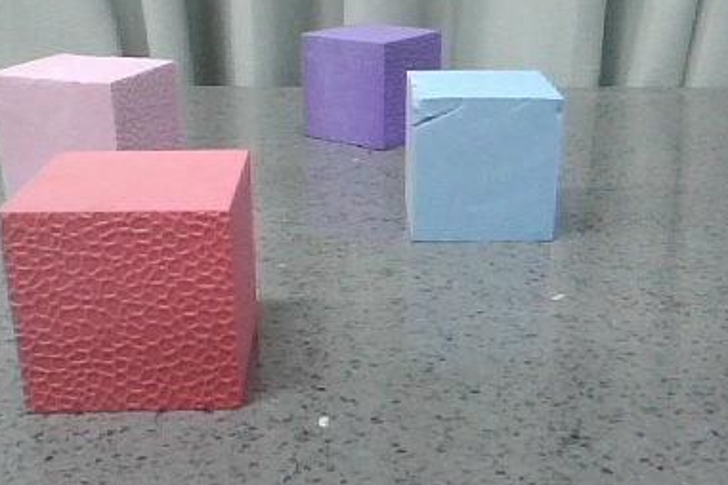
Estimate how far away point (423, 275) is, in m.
0.40
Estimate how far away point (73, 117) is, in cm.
41.1
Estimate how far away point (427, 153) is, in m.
0.38
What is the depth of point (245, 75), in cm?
71.6
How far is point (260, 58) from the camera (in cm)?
70.9
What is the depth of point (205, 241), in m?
0.25
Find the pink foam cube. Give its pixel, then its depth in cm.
(42, 105), 41.4 cm
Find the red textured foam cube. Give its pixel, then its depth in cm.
(127, 274), 24.9 cm
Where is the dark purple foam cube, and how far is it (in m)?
(352, 77), 0.523 m
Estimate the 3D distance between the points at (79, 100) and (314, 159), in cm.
17.7
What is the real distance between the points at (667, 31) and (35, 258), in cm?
56.4
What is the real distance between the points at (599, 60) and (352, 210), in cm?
26.3
